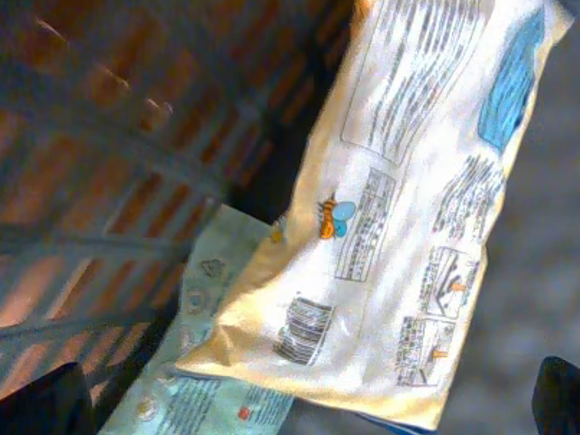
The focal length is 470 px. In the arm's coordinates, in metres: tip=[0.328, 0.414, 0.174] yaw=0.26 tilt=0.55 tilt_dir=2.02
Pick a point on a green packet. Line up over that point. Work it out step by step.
Green packet: at (193, 427)
Spot straight below the gripper: (344, 310)
Error right in the image ≈ -0.067 m
Error up in the image ≈ -0.051 m
Image right, in the arm's axes = (cos(yaw), sin(yaw)) = (cos(0.26), sin(0.26)) = (0.966, 0.257)
Image up, in the arm's axes = (-sin(yaw), cos(yaw)) = (-0.257, 0.966)
Move = error right × image right + error up × image up = -0.067 × (0.966, 0.257) + (-0.051) × (-0.257, 0.966) = (-0.052, -0.066) m
Goal = tip + move = (0.328, 0.414) + (-0.052, -0.066) = (0.276, 0.348) m
Distance to move = √((-0.052)² + (-0.066)²) = 0.084 m
Lined up to begin with (within 0.02 m)? 0.084 ≥ 0.02, so no
